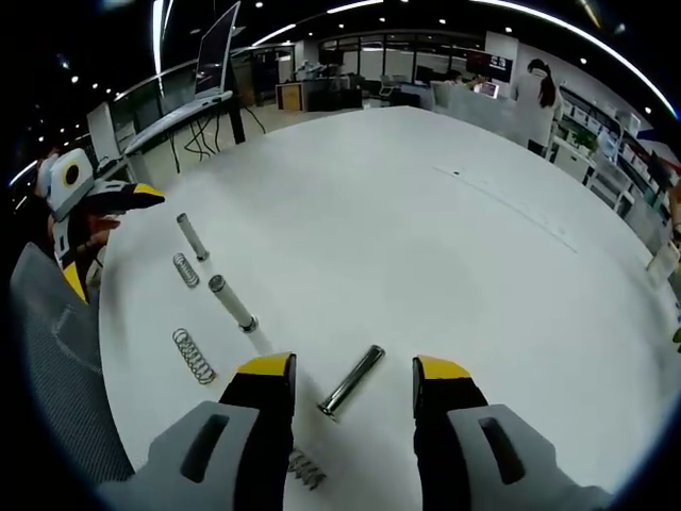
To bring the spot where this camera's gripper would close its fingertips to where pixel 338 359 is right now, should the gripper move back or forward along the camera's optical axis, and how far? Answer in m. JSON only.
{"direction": "forward", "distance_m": 0.023}

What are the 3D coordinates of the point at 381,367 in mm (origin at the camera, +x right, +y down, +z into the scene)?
(22, 75, 143)

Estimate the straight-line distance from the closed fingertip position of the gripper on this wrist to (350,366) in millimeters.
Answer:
23

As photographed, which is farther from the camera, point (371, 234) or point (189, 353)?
point (371, 234)

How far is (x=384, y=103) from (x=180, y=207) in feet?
16.728

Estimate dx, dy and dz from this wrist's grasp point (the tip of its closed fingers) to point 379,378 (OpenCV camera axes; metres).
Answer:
(0.016, 0.019, 0.012)

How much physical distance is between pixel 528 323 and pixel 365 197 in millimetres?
240

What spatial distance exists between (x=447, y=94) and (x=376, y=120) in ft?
2.129

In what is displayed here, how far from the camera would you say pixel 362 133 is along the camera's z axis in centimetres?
49.0

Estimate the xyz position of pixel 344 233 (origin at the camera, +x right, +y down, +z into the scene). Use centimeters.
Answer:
(-0.5, -2.8, 23.6)

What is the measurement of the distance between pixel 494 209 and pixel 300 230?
0.273 meters

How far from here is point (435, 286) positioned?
7.45 inches

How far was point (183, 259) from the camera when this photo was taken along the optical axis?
0.669ft

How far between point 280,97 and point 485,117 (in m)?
5.138

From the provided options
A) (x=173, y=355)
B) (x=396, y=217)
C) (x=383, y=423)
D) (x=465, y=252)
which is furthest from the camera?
(x=396, y=217)

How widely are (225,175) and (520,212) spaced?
0.523m

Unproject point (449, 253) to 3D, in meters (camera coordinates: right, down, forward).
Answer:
(0.103, -0.006, 0.216)

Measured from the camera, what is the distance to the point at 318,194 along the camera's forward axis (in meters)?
0.291

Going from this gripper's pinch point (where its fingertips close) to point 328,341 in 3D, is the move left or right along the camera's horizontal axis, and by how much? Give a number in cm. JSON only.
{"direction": "left", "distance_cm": 1.9}

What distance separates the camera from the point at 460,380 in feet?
0.258

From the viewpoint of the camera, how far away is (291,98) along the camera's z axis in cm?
405.3

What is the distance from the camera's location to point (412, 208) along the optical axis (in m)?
0.269

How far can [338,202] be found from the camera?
0.276 meters

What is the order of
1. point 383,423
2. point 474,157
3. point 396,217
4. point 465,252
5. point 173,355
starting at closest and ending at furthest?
point 383,423 → point 173,355 → point 465,252 → point 396,217 → point 474,157

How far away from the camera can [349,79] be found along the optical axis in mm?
4000

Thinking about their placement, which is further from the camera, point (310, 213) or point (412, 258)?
point (310, 213)

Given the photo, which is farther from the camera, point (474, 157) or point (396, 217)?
point (474, 157)
